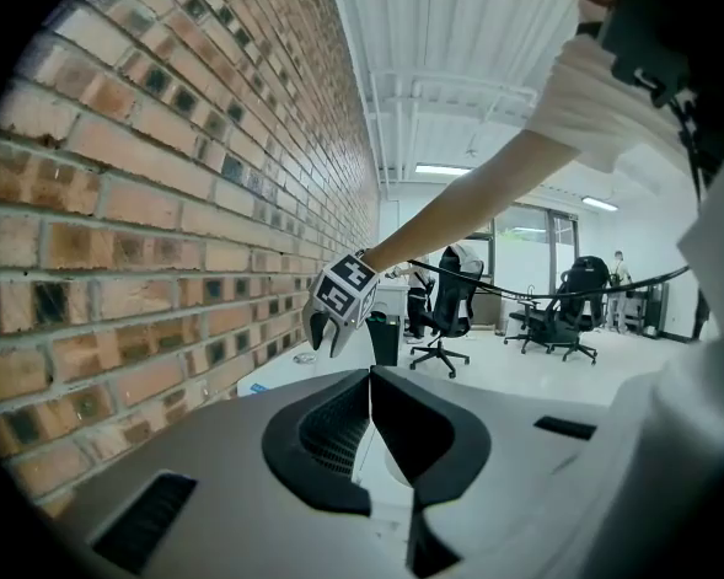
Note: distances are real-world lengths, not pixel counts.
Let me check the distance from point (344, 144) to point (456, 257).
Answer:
121.4 cm.
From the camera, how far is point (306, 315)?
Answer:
33.9 cm.
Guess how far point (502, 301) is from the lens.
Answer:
286.8 cm.
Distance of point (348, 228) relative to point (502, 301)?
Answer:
316.7 cm.
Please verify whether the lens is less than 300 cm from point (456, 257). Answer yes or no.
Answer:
Yes.
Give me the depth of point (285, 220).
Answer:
51.6 cm.
